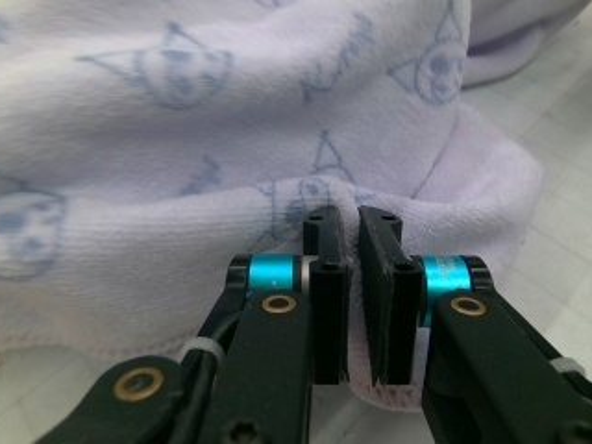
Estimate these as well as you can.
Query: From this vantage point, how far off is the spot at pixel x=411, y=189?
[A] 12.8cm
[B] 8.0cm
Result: A
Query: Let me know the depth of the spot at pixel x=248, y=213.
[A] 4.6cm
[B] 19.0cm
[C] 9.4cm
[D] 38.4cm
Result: C
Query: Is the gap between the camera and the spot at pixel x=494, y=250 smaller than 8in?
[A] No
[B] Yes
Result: B
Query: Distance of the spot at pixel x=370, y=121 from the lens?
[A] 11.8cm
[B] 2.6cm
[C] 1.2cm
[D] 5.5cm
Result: A
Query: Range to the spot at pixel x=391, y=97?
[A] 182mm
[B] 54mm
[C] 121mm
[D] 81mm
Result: C
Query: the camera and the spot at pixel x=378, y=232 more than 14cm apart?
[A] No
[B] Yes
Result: A
